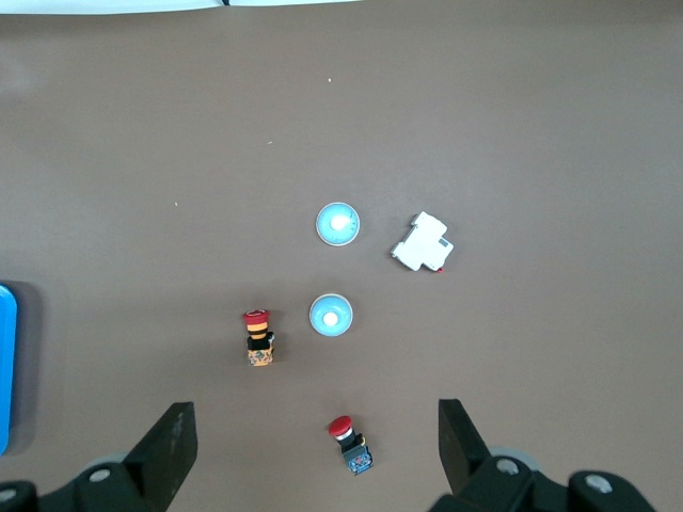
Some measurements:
In camera coordinates, the point at 266,346 has a depth of 59.3 cm.
As the crow flies, the point at 590,491 to the point at 97,85 is 73.2 cm.
The camera sees the point at 229,129 at a depth of 61.0 cm.
Between the point at 590,491 and the point at 437,365, the more distant from the lens is the point at 437,365.
A straight line from the point at 437,365 to the point at 229,129 would be 47.0 cm long.
The estimated depth of the point at 263,237 from the camera is 61.6 cm.
The vector from the point at 597,248 to the point at 263,237 has a length of 50.3 cm.
Relative to the camera, the point at 97,85 sits at a depth of 60.6 cm.
